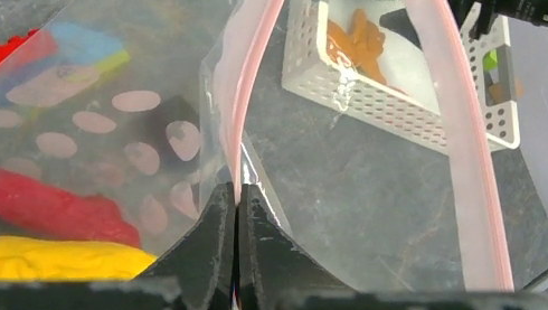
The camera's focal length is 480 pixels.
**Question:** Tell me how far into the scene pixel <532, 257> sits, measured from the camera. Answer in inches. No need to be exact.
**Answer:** 27

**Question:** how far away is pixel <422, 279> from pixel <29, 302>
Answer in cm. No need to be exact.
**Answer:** 56

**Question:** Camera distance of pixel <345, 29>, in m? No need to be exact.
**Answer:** 0.57

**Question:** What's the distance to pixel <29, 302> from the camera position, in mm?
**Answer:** 32

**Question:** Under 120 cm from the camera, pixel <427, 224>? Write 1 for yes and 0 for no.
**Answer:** 1

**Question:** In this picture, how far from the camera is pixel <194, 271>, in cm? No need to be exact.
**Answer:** 8

